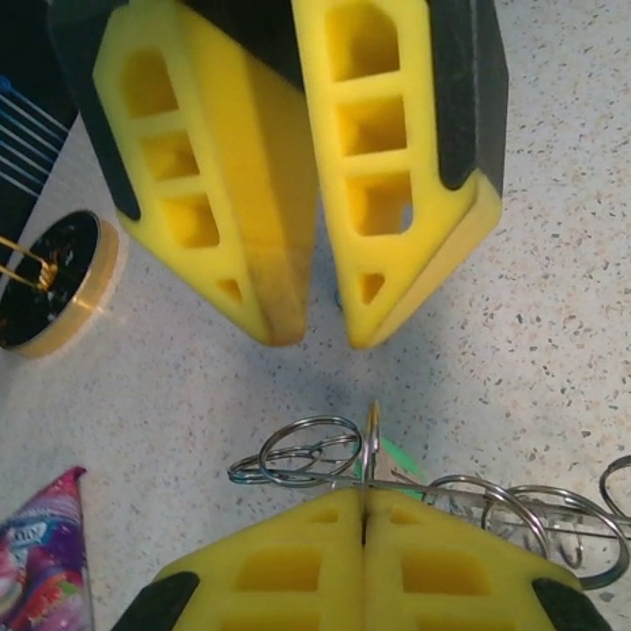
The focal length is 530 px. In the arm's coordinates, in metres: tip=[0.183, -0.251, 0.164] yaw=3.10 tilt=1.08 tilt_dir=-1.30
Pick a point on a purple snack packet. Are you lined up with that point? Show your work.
Purple snack packet: pixel (14, 594)
Where the gripper would land if it went straight down: (559, 583)
Error right in the image ≈ -0.323 m
Error up in the image ≈ 0.001 m
Image right, in the arm's axes = (cos(yaw), sin(yaw)) = (cos(3.10), sin(3.10)) = (-0.999, 0.042)
Image up, in the arm's axes = (-sin(yaw), cos(yaw)) = (-0.042, -0.999)
Move = error right × image right + error up × image up = -0.323 × (-0.999, 0.042) + 0.001 × (-0.042, -0.999) = (0.323, -0.015) m
Target = tip + move = (0.183, -0.251) + (0.323, -0.015) = (0.506, -0.266) m
Length of the move = √(0.323² + (-0.015)²) = 0.323 m
Lined up (within 0.02 m)? 0.323 ≥ 0.02, so no
